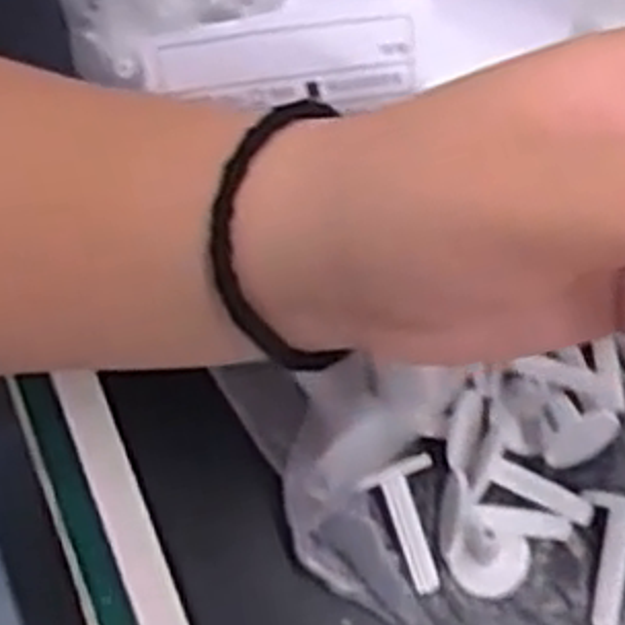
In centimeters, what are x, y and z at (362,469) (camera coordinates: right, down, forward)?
(1.3, 3.8, 31.5)

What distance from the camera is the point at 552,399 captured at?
0.323m

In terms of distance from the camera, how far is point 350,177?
236 mm

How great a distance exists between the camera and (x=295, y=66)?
11.11 inches

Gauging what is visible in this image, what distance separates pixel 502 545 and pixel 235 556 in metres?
0.067

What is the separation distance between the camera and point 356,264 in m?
0.232

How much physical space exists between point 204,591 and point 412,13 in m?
0.153

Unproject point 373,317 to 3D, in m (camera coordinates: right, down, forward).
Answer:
(0.012, 0.001, 0.240)

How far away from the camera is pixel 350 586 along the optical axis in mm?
317

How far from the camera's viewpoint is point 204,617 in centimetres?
32.3

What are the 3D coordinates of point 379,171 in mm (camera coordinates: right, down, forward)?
(12, -26, 230)

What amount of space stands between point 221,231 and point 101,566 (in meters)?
0.118

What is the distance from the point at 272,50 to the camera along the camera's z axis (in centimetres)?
28.4

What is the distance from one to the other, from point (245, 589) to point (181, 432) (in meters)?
0.042

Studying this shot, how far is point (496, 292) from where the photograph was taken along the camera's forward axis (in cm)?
21.4

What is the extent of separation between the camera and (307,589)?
12.73 inches
